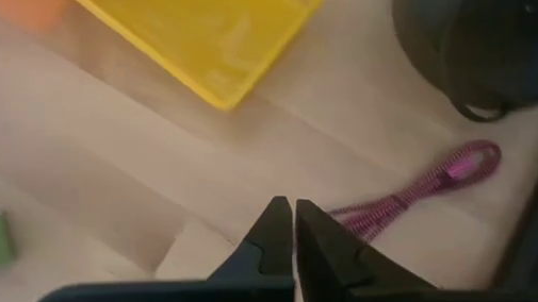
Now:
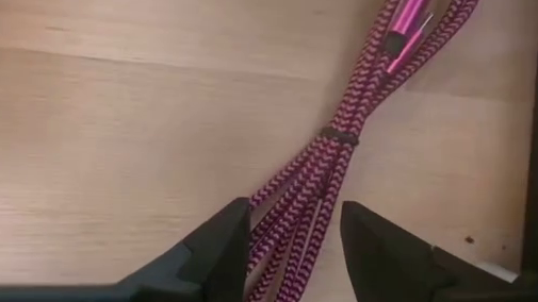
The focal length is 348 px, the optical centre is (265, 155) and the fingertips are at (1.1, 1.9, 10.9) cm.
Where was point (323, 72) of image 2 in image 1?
[403, 174]
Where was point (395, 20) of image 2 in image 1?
[448, 169]
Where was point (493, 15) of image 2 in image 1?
[498, 185]
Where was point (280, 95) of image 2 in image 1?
[378, 174]
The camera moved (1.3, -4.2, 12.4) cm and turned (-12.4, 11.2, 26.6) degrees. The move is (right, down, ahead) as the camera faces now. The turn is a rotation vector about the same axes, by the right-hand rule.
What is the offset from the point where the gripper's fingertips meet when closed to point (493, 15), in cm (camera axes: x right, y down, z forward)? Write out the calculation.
Match in image 1: (498, 185)
Lens distortion: small
Corrected for the turn = (498, 185) rotated by (12.4, -11.2, -26.6) degrees = (391, 27)
Parallax in x = 391 - 493 = -102 px
Pixels from centre = 391 - 265 = 126 px
Depth = (focal length * move right - pixels from centre * move ahead) / parallax = (348 * 1.3 - 126 * 12.4) / (-102) = (452.4 - 1562.4) / (-102) = -1110 / (-102) = 10.9 cm
Right of the camera: about 7.3 cm
Down from the camera: about -4.5 cm
From the fingertips = (right, down, depth) - fingertips = (7.3, -4.5, 10.9) - (1.1, 1.9, 10.9) = (6.2, -6.4, 0.0) cm
Is that point where the fingertips would close? no
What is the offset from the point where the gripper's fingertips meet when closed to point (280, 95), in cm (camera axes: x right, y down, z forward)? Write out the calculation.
Match in image 1: (378, 174)
Lens distortion: small
Corrected for the turn = (378, 174) rotated by (12.4, -11.2, -26.6) degrees = (290, 65)
Parallax in y = 65 - 95 = -30 px
Pixels from centre = 65 - 155 = -90 px
Depth = (focal length * move down - pixels from centre * move ahead) / parallax = (348 * (-4.2) - (-90) * 12.4) / (-30) = (-1461.6 - (-1116)) / (-30) = -345.6 / (-30) = 11.5 cm
Right of the camera = (x - centre x) * depth / focal length = (280 - 265) * 11.5 / 348 = 0.5 cm
Down from the camera = (y - centre y) * depth / focal length = (95 - 155) * 11.5 / 348 = -2.0 cm
From the fingertips = (right, down, depth) - fingertips = (0.5, -2.0, 11.5) - (1.1, 1.9, 10.9) = (-0.6, -3.9, 0.6) cm
Is that point where the fingertips would close? no
